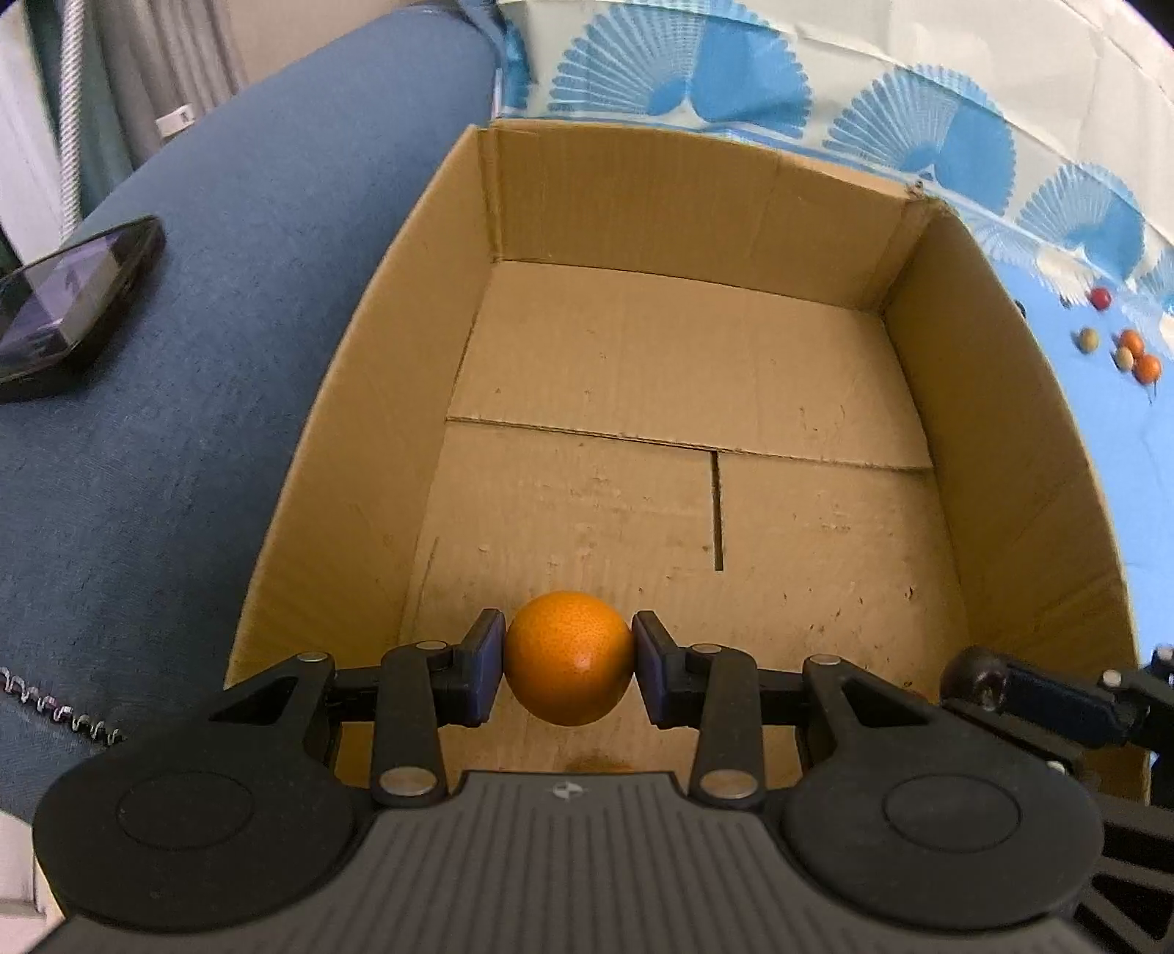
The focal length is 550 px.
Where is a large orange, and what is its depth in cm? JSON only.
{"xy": [569, 647], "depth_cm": 12.7}
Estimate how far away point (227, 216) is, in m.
0.175
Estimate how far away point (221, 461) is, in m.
0.157
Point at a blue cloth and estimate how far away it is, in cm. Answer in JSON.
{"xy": [140, 485], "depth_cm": 12.9}
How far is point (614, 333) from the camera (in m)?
0.299
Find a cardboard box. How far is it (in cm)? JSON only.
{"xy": [739, 392], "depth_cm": 28.3}
